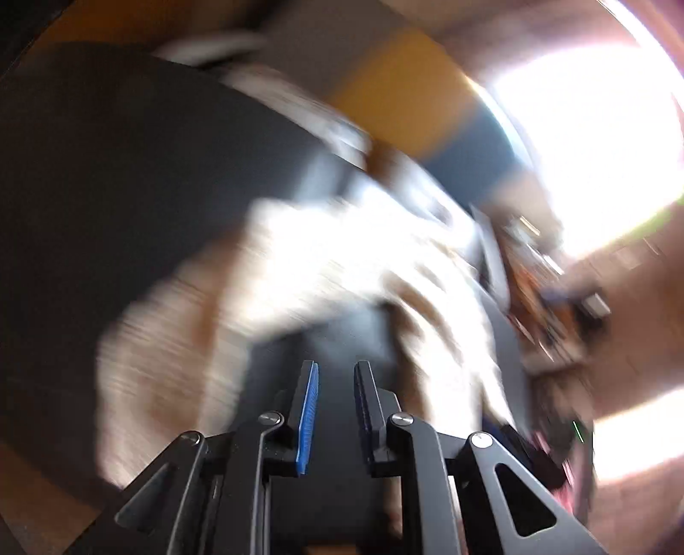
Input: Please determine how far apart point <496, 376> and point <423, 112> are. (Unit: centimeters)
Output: 90.8 centimeters.
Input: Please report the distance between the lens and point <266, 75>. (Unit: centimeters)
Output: 53.9 centimeters.
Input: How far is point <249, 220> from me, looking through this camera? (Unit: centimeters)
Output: 25.5 centimeters.
